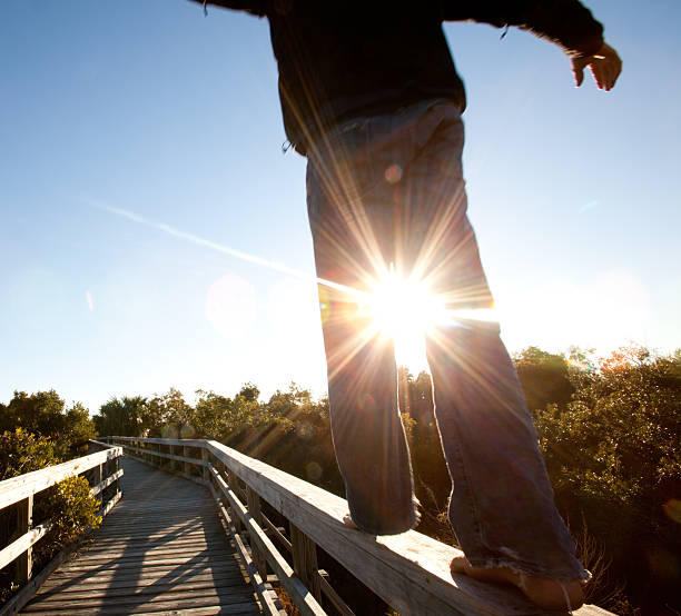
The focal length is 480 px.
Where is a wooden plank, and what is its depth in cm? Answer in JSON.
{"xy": [140, 603], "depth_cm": 254.6}
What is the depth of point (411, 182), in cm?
101.7
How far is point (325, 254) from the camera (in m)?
1.13
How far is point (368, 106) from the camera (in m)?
1.04
